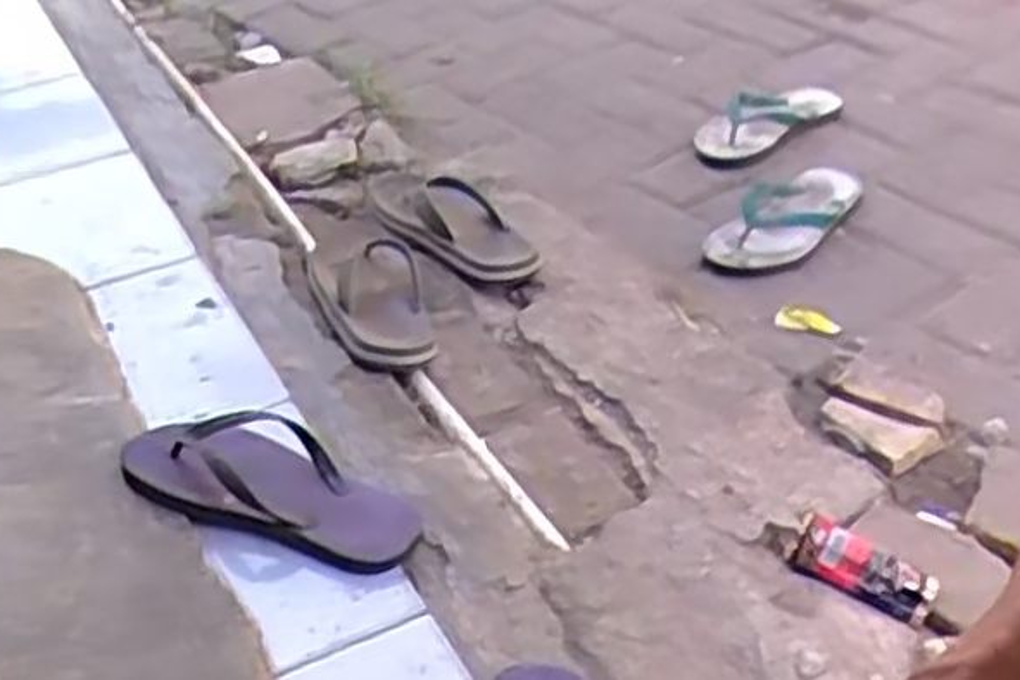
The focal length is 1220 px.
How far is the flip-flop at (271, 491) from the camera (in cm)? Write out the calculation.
Endpoints: (128, 441), (422, 535)
True size ≈ 25.3 cm
Size in pixels = sqrt((422 - 128)^2 + (535 - 441)^2) = 309 px
Distance = focal length * true size / size in pixels = 1220 * 25.3 / 309 = 99.9 cm
